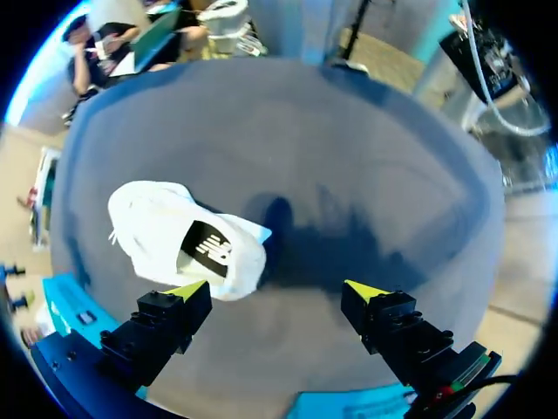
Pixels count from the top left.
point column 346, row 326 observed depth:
242 mm
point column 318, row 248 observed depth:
253 mm
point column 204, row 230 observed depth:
221 mm
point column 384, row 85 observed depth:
263 mm
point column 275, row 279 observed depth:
253 mm
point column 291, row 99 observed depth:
267 mm
